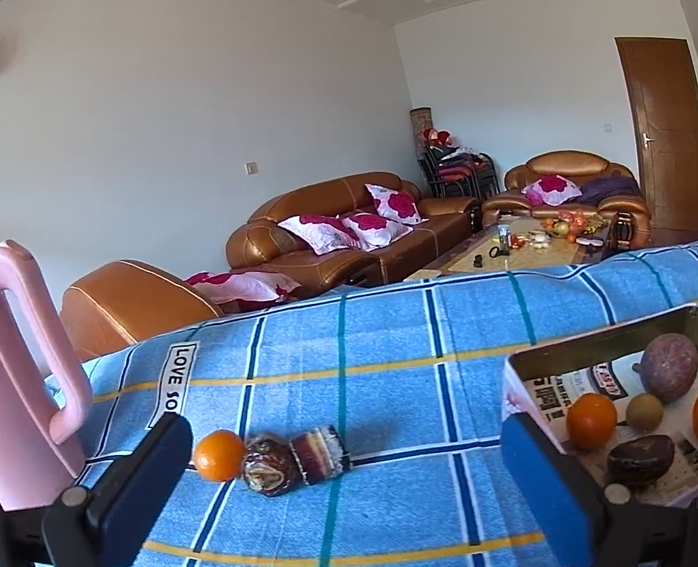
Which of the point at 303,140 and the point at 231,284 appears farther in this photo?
the point at 303,140

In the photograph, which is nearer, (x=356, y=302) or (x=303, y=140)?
(x=356, y=302)

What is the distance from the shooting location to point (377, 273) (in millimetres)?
2195

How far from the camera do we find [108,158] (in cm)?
183.7

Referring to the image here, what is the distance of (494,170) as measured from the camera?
397.7cm

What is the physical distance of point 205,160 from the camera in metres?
2.371

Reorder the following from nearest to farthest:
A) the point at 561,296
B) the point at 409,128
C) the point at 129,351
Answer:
the point at 561,296
the point at 129,351
the point at 409,128

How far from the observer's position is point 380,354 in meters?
0.301

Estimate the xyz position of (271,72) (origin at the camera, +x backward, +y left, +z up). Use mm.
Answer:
(-2741, 638, 1794)

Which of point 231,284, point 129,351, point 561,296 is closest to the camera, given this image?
point 561,296

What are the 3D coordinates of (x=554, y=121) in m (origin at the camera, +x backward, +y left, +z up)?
(-3.394, -2.261, 1.829)

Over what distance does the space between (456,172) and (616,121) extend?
6.503ft

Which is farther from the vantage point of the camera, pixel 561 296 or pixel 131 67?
pixel 131 67

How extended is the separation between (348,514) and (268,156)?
2.899 m

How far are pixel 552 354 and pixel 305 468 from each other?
18.6cm

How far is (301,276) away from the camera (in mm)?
1972

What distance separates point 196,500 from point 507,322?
0.278 meters

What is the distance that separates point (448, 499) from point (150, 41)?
114.17 inches

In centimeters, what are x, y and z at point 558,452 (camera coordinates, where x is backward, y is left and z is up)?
(-7.8, -5.5, -4.3)

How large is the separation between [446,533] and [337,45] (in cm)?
409.0

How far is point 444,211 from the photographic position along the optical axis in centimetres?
332.8

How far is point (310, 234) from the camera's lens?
91.05 inches

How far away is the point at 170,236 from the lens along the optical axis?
220.8 centimetres
